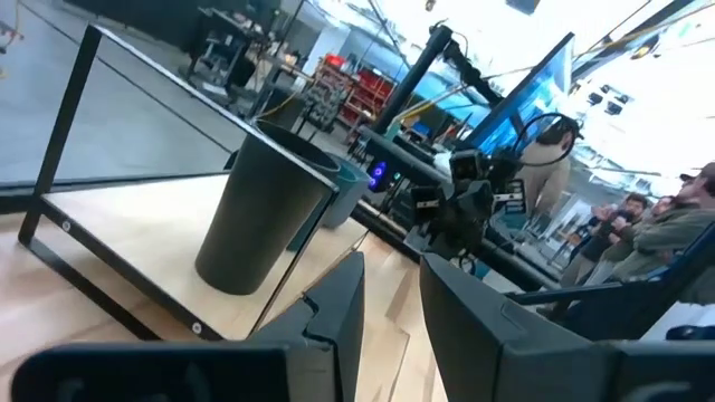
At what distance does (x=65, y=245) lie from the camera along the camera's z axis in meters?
0.308

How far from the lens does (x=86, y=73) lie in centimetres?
25.6

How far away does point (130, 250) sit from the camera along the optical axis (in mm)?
296

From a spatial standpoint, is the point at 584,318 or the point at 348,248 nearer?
the point at 348,248

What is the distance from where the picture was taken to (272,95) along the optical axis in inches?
161.75

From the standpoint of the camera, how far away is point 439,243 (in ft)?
2.528

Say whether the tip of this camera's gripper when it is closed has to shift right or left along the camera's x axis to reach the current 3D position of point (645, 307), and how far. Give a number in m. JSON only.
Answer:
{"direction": "right", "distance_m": 0.530}

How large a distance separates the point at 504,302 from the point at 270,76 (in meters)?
4.485

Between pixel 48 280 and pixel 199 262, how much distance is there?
0.365 ft

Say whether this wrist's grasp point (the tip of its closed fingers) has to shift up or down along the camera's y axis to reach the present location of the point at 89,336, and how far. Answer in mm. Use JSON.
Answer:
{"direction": "down", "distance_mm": 78}

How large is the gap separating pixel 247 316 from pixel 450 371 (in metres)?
0.253

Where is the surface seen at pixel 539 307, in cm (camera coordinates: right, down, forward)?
(38.7, 22.4, 78.1)

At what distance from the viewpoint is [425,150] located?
1.272 m

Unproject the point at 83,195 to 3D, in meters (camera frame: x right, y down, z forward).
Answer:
(-0.248, -0.008, 0.320)

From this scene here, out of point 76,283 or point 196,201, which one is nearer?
point 76,283

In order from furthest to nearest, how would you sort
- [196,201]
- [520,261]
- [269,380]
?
1. [520,261]
2. [196,201]
3. [269,380]

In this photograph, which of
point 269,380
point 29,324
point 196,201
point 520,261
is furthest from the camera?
point 520,261

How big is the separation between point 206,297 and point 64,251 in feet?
0.431

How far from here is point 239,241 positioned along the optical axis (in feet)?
0.955

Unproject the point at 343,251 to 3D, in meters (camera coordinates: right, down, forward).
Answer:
(-0.024, 0.066, 0.508)

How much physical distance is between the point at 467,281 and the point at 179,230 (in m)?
0.334

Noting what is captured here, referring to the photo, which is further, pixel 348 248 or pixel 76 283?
pixel 348 248

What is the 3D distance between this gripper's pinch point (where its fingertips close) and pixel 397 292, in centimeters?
50.0

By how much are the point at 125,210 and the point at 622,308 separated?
0.850 metres

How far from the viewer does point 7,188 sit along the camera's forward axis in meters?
0.314

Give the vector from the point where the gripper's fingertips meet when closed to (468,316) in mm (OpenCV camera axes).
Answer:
(11, 3, -40)

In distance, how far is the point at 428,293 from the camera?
0.094m
